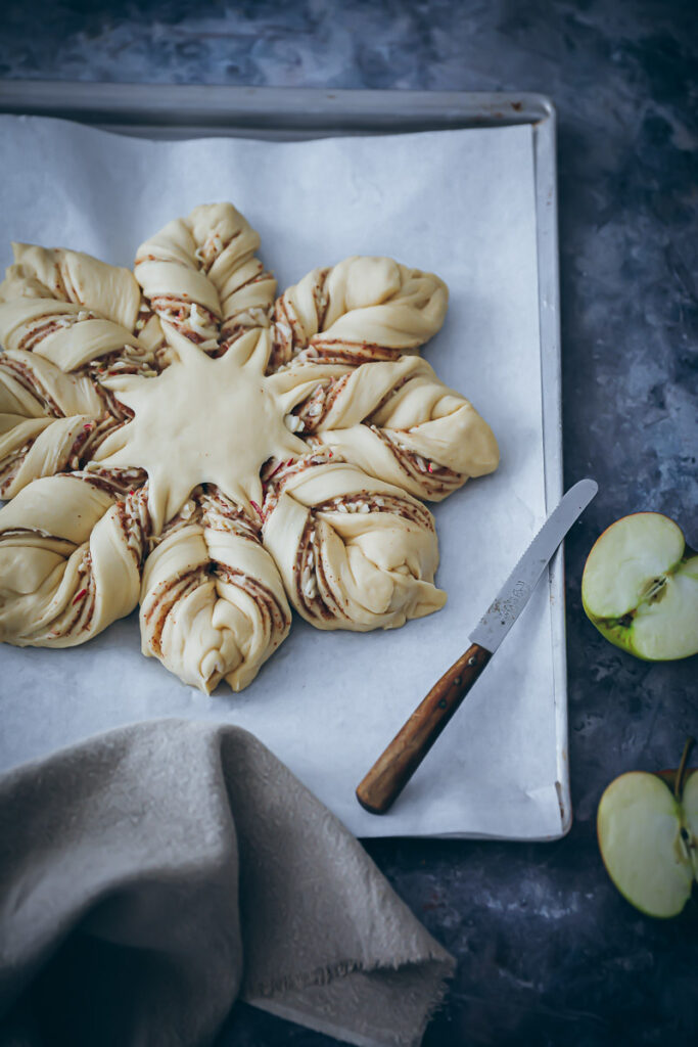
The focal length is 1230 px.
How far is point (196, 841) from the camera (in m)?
0.587
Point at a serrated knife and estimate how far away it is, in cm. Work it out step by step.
Pixel: (472, 658)
Endpoints: (368, 810), (592, 480)
Apparent span = √((592 − 368)² + (810 − 480)²) = 399 px
Real span ≈ 21.1 cm
Depth = focal length × real span ÷ apparent span = 1230 × 21.1 ÷ 399 = 65.0 cm
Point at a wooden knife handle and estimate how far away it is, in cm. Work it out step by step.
Pixel: (419, 732)
Endpoints: (366, 810), (481, 648)
Apparent span = √((481 − 366)² + (810 − 648)²) = 199 px
Real span ≈ 10.2 cm
Depth = focal length × real span ÷ apparent span = 1230 × 10.2 ÷ 199 = 63.0 cm
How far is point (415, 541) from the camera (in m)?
0.687
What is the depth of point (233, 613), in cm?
66.2
